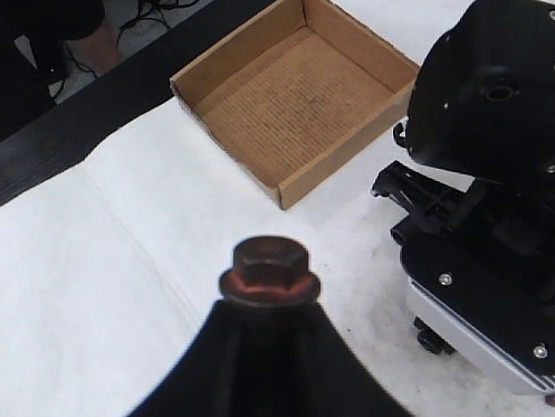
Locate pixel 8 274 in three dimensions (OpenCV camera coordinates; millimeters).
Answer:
(-221, 54, 450)

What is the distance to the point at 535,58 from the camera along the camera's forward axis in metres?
0.188

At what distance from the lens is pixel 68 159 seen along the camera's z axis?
500 mm

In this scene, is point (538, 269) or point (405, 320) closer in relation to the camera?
point (538, 269)

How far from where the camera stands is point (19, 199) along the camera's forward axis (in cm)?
48.2

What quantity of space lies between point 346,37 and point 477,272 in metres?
0.311

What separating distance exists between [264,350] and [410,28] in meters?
0.476

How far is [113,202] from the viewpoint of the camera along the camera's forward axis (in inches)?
18.48

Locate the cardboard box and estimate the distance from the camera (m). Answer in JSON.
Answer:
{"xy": [294, 97], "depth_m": 0.498}

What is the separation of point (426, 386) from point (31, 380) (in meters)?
0.281

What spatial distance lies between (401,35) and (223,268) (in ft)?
0.904

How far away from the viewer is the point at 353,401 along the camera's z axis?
0.262 ft

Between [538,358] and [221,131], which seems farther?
[221,131]

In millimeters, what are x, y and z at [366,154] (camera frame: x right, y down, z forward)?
(75, -45, 463)

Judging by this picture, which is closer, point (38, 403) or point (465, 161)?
point (465, 161)

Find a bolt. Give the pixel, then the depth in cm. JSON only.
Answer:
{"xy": [267, 272], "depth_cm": 10.5}

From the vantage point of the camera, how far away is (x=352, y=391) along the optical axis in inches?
3.26

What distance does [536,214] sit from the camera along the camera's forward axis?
24.3 cm

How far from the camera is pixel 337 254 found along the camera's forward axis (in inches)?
16.77
